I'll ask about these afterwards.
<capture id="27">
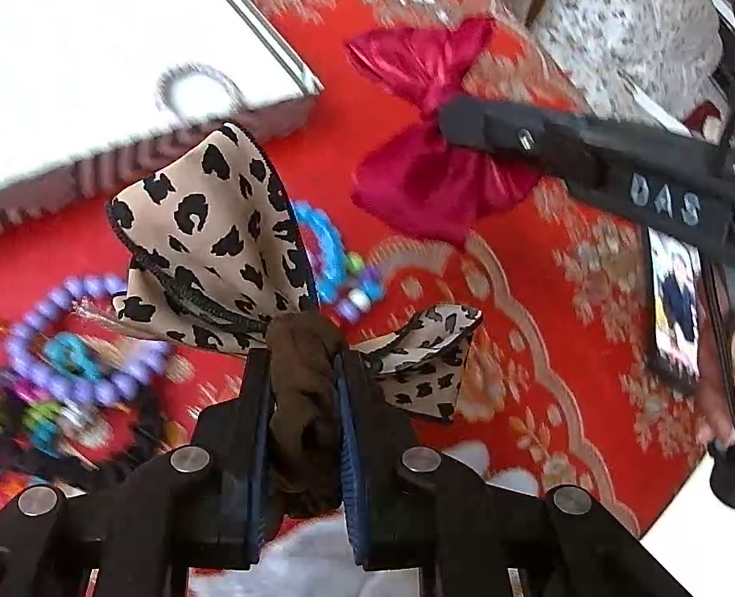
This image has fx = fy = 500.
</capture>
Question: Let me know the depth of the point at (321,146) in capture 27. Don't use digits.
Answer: Two hundred ninety-five millimetres.

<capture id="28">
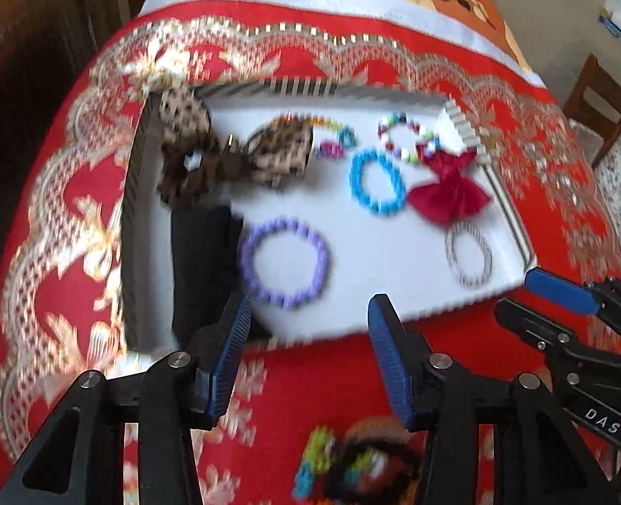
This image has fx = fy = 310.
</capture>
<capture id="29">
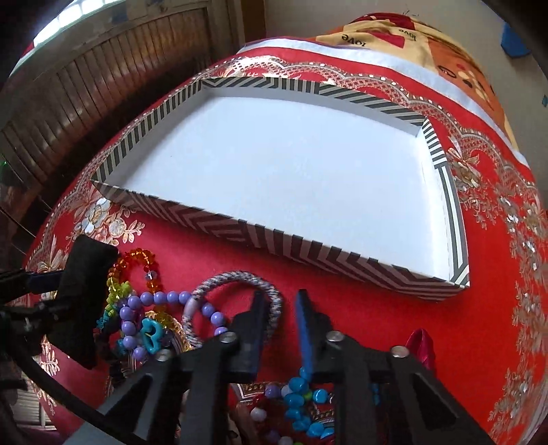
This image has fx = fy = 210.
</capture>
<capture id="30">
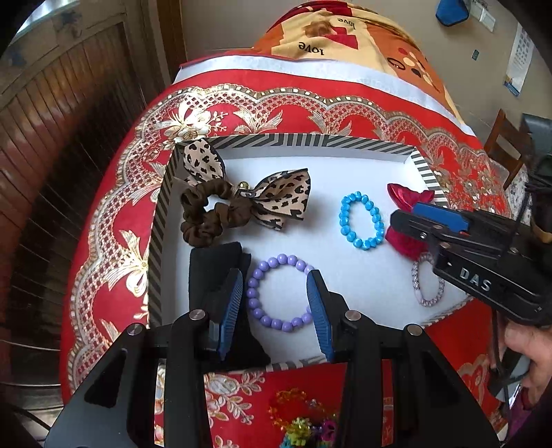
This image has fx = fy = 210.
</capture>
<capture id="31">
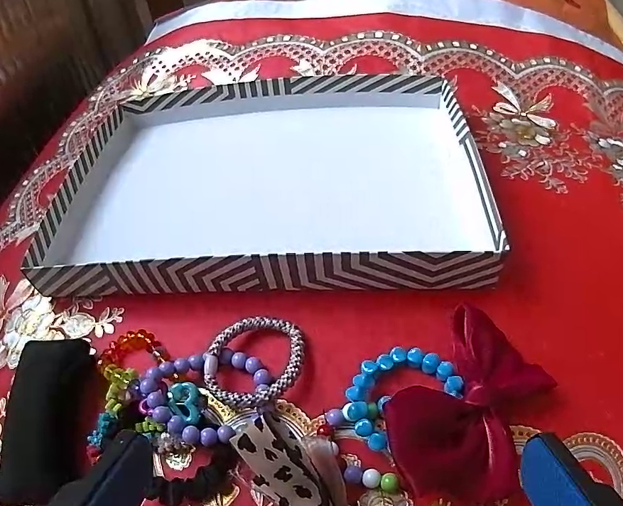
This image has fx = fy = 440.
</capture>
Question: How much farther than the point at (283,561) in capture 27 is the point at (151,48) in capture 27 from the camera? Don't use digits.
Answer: Ninety-three millimetres.

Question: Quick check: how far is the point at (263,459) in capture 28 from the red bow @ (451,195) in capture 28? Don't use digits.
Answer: Two hundred fifty-eight millimetres.

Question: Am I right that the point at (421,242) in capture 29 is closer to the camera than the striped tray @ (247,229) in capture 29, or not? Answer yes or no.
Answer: No.

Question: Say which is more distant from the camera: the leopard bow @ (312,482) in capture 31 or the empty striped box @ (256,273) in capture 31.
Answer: The empty striped box.

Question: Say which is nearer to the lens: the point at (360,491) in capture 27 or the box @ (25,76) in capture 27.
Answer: The point at (360,491) in capture 27.

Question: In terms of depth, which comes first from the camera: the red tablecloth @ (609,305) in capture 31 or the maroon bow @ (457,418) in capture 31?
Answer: The maroon bow.

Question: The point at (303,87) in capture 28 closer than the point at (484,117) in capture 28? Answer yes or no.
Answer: Yes.

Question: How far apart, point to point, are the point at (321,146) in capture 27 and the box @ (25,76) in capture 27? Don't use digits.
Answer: One hundred ninety-four millimetres.

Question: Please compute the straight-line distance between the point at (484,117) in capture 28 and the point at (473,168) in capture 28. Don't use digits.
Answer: One hundred forty-three millimetres.

